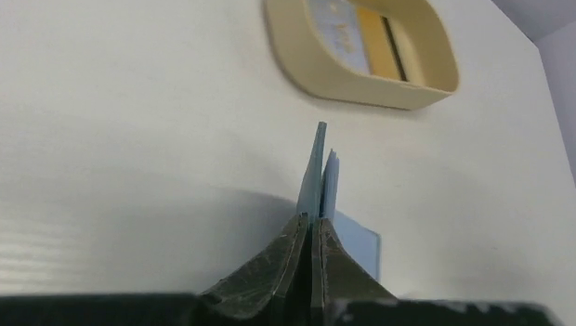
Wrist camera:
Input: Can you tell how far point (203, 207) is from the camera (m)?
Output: Approx. 0.21 m
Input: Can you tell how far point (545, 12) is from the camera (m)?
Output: Approx. 0.69 m
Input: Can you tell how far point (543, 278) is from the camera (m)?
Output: Approx. 0.44 m
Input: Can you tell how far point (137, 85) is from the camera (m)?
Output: Approx. 0.21 m
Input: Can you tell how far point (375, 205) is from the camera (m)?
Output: Approx. 0.30 m
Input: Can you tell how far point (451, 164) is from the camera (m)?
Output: Approx. 0.38 m
